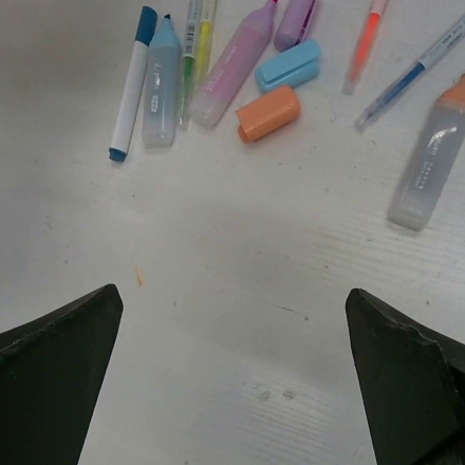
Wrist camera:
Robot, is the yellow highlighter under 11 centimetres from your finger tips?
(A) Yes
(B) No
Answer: B
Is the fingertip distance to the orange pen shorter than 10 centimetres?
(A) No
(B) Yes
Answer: A
